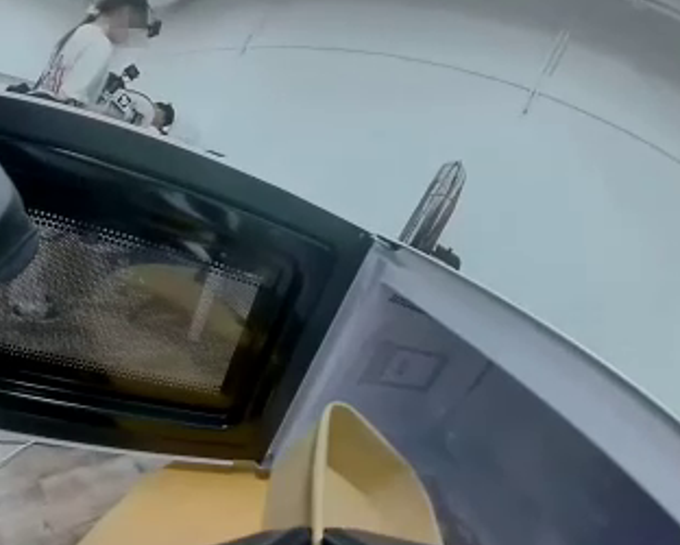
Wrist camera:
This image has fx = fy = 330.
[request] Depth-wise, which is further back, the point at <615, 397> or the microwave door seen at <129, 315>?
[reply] the microwave door seen at <129, 315>
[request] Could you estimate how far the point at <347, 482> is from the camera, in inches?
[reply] Maybe 6.0 inches.
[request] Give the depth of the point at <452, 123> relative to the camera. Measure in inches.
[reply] Its depth is about 70.2 inches.
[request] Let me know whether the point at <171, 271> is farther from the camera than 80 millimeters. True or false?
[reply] true
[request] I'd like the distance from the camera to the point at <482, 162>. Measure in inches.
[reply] It's 65.6 inches away.
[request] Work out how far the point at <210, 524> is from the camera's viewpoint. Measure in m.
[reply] Looks like 0.200 meters.
